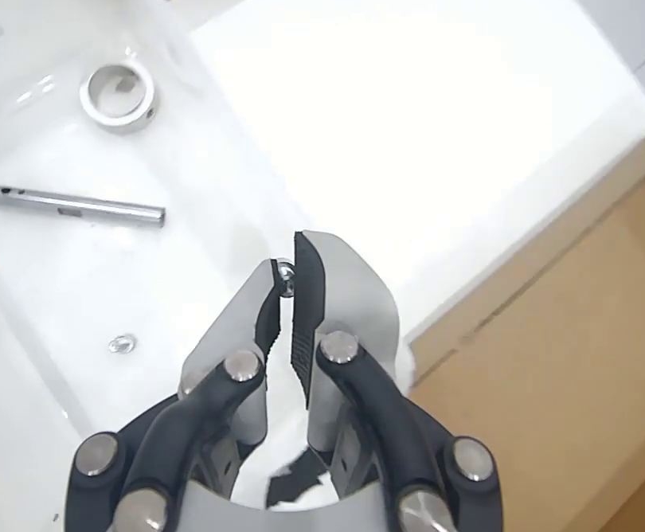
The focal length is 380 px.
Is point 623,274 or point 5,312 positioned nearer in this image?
point 5,312

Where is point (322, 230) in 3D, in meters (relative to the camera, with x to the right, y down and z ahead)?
(-0.002, -0.021, 0.268)

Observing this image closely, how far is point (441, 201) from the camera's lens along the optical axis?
0.286 metres

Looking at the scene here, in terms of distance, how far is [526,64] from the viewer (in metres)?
0.307

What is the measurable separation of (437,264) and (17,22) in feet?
1.044

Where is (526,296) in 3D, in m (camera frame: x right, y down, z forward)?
(0.149, 0.025, 0.294)

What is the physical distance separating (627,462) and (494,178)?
234mm

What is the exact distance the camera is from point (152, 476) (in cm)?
6.3

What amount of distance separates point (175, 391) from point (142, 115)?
0.600 ft

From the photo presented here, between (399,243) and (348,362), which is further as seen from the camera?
(399,243)

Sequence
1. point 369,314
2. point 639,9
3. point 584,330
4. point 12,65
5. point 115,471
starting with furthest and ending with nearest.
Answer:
point 639,9
point 584,330
point 12,65
point 369,314
point 115,471

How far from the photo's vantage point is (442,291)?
27.8 centimetres

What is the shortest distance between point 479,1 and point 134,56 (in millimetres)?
280

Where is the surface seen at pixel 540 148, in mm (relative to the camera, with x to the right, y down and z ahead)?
(170, -90, 304)

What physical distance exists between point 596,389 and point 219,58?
0.372m

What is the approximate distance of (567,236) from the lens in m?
0.246

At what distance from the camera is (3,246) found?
9.21 inches

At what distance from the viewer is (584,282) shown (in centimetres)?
30.2

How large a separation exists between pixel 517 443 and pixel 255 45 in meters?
0.346

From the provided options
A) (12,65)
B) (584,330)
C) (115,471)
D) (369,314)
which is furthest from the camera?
(584,330)

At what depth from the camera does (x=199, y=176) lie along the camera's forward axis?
0.259 m

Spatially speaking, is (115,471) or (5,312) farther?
(5,312)

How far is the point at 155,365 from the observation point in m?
0.245
